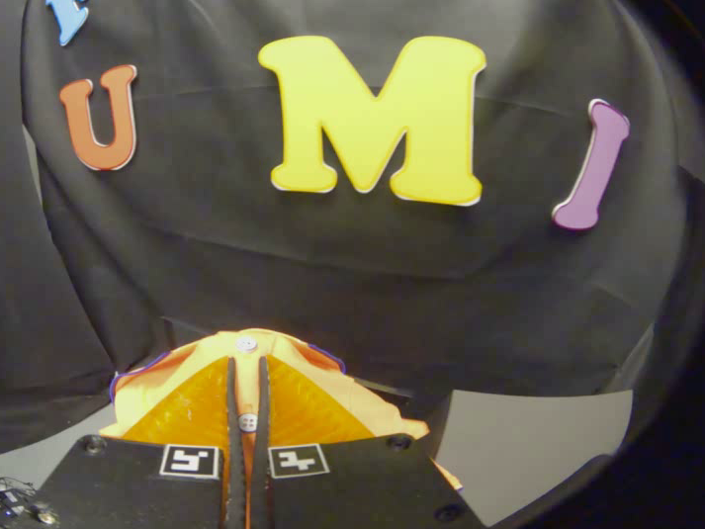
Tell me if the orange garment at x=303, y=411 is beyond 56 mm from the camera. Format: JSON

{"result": true}

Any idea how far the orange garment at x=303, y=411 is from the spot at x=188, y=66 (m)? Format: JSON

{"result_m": 0.643}

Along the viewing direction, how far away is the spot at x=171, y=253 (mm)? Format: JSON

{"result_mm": 705}

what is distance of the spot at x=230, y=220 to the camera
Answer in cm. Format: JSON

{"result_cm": 61.5}

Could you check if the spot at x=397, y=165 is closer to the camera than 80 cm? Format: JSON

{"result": true}

